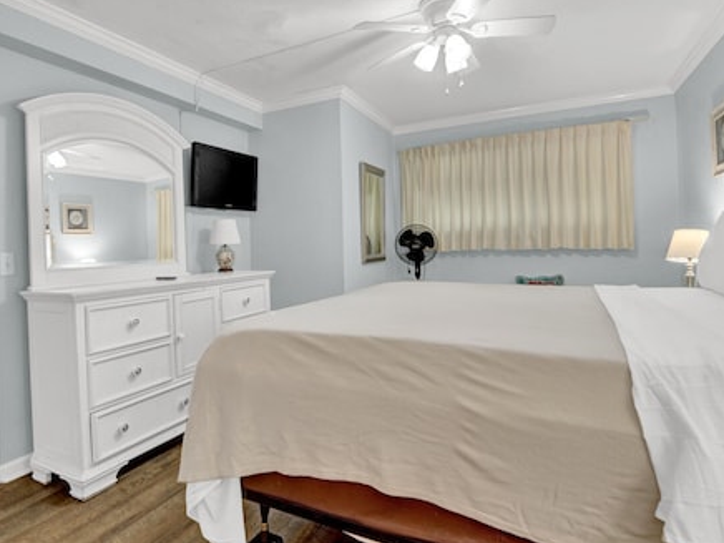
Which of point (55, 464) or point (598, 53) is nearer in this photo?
point (55, 464)

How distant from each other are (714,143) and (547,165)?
53.1 inches

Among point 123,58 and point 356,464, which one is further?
point 123,58

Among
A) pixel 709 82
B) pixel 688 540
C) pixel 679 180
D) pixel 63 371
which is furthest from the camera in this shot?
pixel 679 180

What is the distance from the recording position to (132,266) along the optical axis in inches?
103

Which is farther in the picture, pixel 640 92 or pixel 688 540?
pixel 640 92

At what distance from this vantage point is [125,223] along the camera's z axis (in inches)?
102

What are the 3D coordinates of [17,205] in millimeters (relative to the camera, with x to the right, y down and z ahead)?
(-1814, -347, 2026)

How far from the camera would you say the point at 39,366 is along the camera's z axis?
203 cm

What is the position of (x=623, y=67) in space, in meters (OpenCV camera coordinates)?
(1.98, -1.58, 3.41)

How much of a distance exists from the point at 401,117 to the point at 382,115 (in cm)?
21

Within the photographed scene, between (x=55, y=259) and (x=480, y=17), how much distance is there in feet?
9.20

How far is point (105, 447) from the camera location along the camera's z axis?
6.60 feet

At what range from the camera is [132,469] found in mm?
2201

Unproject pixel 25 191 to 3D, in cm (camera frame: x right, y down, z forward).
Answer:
(-179, -42, 205)

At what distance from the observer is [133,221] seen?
2.65 m

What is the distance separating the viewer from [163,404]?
2365mm

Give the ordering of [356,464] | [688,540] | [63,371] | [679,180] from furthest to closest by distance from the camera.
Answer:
[679,180] → [63,371] → [356,464] → [688,540]

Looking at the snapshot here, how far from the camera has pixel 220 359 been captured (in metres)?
1.43

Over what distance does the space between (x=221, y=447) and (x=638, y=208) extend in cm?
416

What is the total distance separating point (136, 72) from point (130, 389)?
1968mm

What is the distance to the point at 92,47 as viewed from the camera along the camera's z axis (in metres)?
2.25

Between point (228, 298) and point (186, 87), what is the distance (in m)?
1.60
